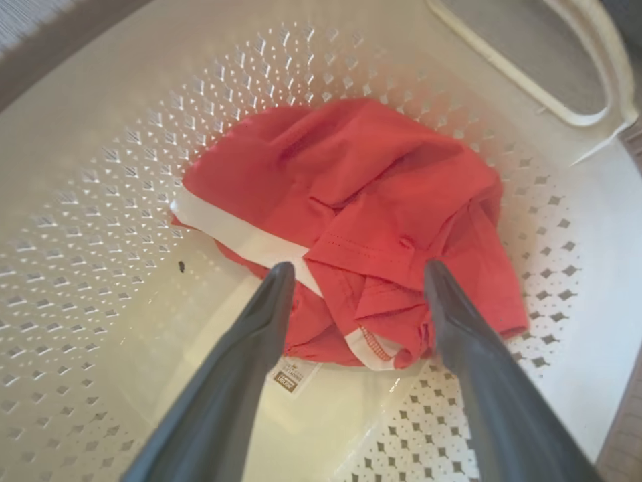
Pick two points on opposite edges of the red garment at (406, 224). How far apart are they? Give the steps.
Actual size ≈ 17.6 cm
Edges: (230, 260), (501, 205)
Apparent size = sqrt((501 - 230)^2 + (260 - 205)^2) = 277 px
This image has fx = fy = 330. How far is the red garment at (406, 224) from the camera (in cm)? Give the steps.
Distance = focal length * actual size / apparent size = 330 * 17.6 / 277 = 21.0 cm
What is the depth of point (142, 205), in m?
0.18
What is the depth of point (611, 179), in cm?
14.1
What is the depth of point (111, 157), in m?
0.14
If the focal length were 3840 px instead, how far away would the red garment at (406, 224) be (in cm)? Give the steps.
Distance = focal length * actual size / apparent size = 3840 * 17.6 / 277 = 244.0 cm
